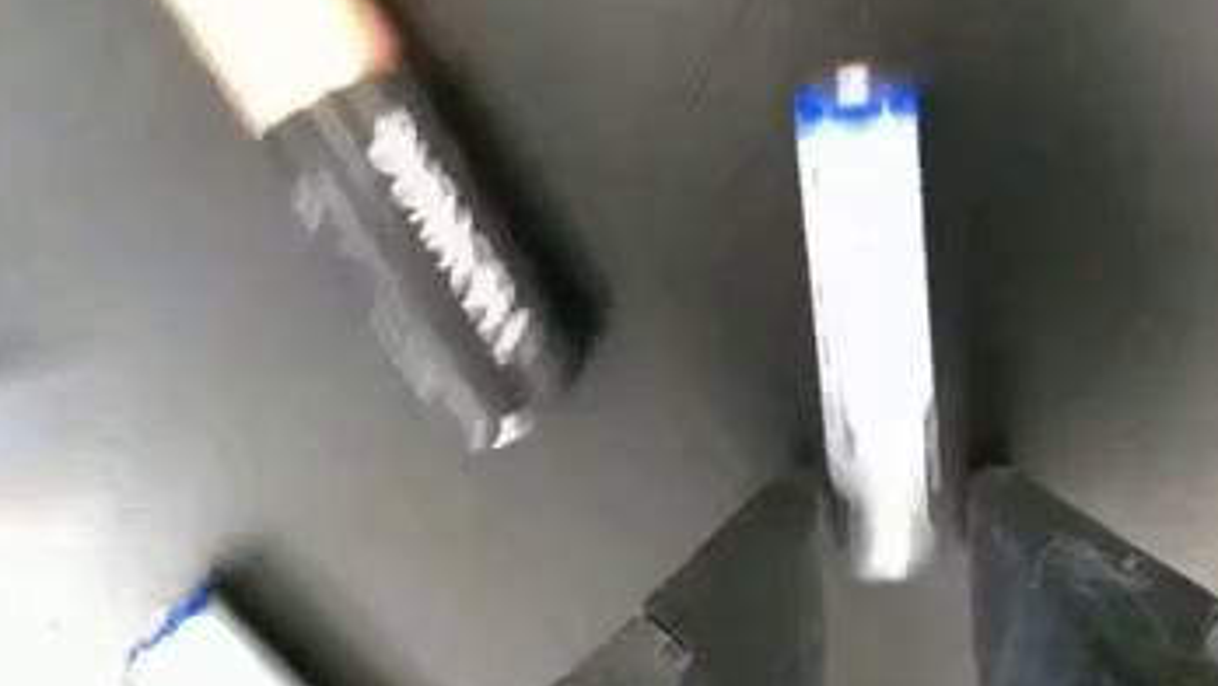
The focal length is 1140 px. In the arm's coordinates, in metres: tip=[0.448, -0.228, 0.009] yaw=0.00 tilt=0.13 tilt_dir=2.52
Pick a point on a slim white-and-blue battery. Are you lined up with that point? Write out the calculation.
Slim white-and-blue battery: at (862, 306)
Spot straight below the gripper: (885, 520)
Error right in the image ≈ -0.003 m
Error up in the image ≈ 0.023 m
Image right, in the arm's axes = (cos(yaw), sin(yaw)) = (cos(0.00), sin(0.00)) = (1.000, 0.000)
Image up, in the arm's axes = (-sin(yaw), cos(yaw)) = (0.000, 1.000)
Move = error right × image right + error up × image up = -0.003 × (1.000, 0.000) + 0.023 × (0.000, 1.000) = (-0.003, 0.023) m
New position = tip + move = (0.448, -0.228) + (-0.003, 0.023) = (0.445, -0.205) m
Distance to move = √((-0.003)² + 0.023²) = 0.023 m
Lined up (within 0.02 m)? 0.023 ≥ 0.02, so no
